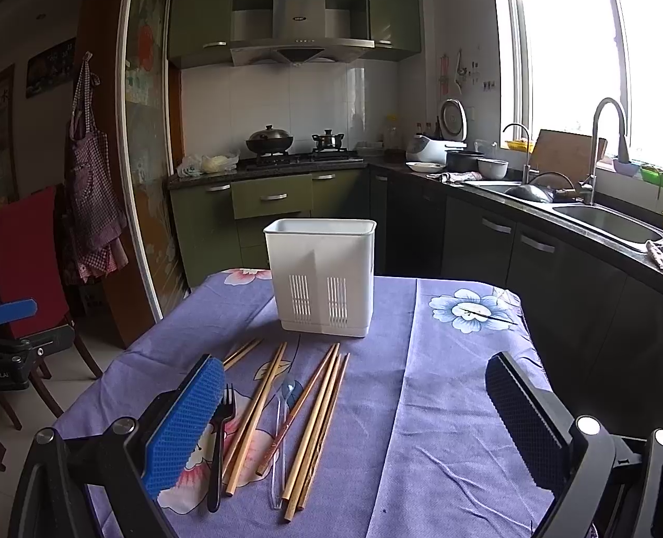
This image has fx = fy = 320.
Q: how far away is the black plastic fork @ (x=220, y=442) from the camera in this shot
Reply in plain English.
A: About 11.3in.
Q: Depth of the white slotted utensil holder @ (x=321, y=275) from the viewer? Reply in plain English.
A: I'd estimate 16.7in.
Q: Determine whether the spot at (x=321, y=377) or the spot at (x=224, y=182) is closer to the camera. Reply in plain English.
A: The spot at (x=321, y=377) is in front.
